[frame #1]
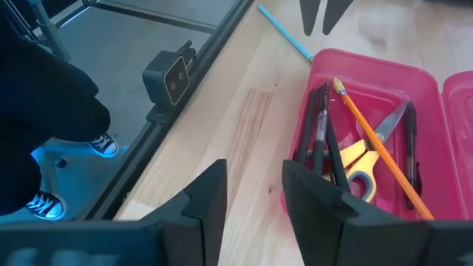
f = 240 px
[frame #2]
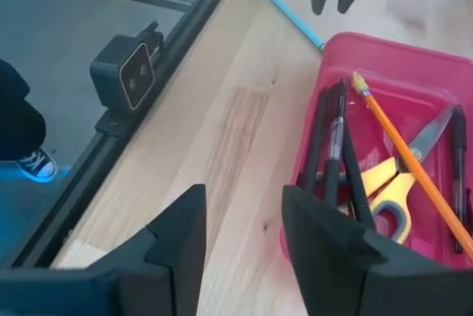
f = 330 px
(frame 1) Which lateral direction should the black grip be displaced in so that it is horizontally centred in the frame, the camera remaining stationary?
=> left
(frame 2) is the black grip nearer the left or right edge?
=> right
